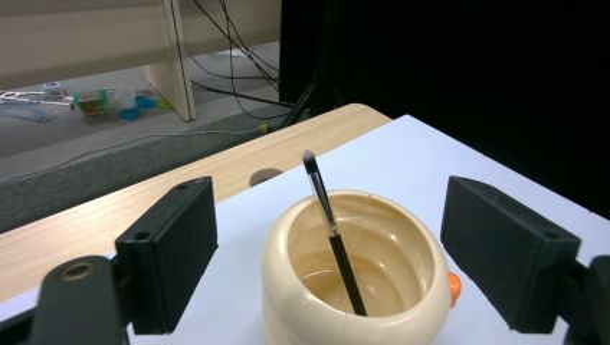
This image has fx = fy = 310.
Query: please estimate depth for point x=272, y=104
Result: 1814 mm
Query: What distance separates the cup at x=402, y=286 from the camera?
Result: 200 mm
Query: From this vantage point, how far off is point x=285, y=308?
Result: 141 mm
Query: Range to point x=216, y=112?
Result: 1726 mm
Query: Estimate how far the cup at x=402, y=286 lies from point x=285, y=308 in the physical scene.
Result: 94 mm
